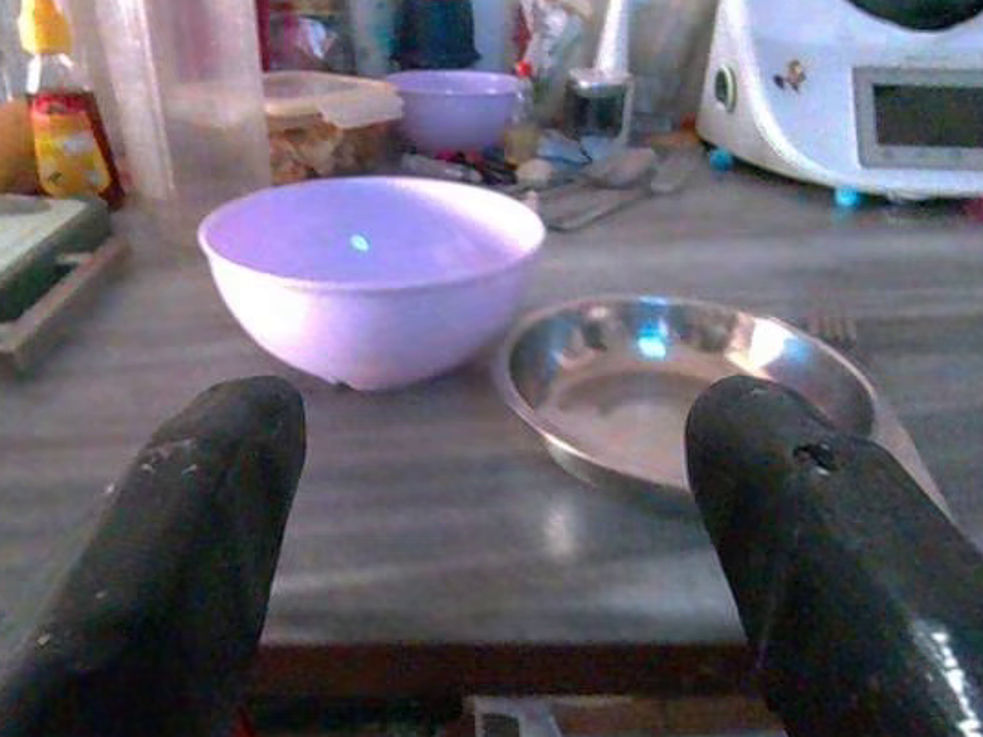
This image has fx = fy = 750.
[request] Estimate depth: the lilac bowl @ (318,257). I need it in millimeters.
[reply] 362
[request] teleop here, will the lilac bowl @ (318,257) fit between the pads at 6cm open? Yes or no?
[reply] No
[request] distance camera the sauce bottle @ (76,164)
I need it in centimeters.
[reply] 51.1
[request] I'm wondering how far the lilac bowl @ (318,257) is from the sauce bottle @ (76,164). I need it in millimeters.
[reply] 263
